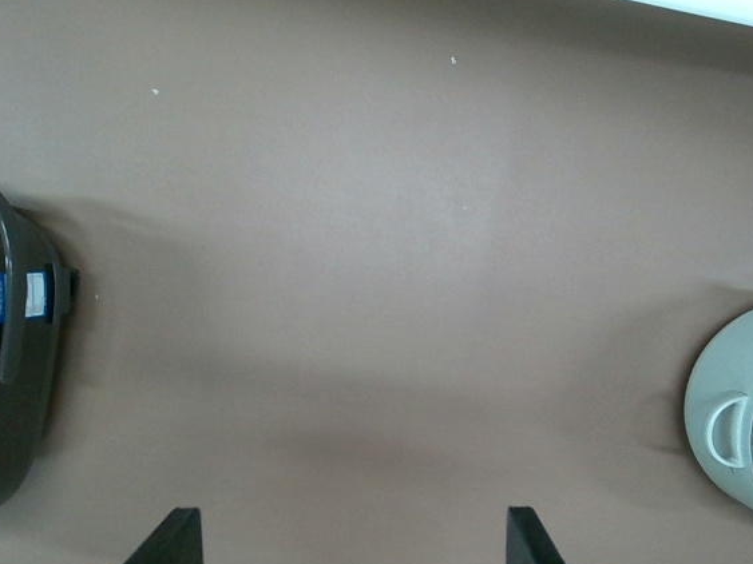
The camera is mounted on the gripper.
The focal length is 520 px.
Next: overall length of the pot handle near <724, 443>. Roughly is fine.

Approx. 7 centimeters.

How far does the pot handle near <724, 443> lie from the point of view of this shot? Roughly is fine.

Approx. 52 centimeters.

